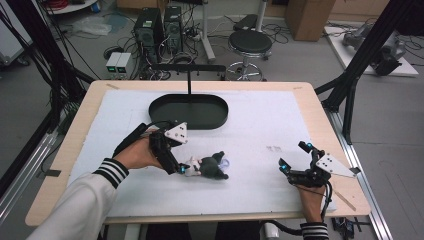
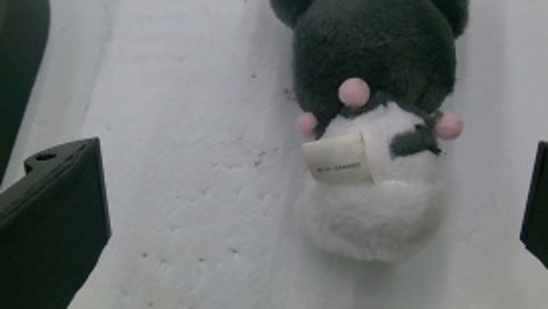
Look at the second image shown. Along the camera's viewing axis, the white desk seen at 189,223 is 19.0cm out.
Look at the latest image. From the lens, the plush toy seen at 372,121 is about 13.8cm away.
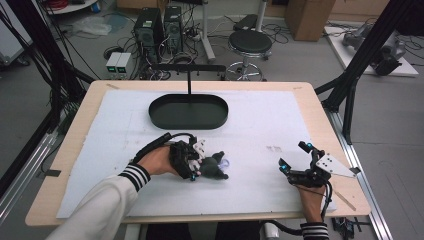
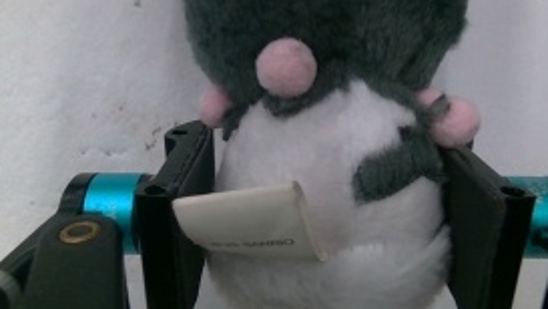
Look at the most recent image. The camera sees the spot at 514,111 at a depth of 12.3cm.
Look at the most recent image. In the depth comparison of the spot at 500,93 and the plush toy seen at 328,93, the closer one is the plush toy seen at 328,93.
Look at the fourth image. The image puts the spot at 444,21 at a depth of 7.9cm.
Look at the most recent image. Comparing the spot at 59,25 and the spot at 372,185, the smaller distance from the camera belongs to the spot at 372,185.
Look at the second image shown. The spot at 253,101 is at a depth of 20.2cm.
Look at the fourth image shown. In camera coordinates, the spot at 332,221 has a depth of 6.8cm.
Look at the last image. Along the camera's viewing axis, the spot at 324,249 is 6.8cm out.
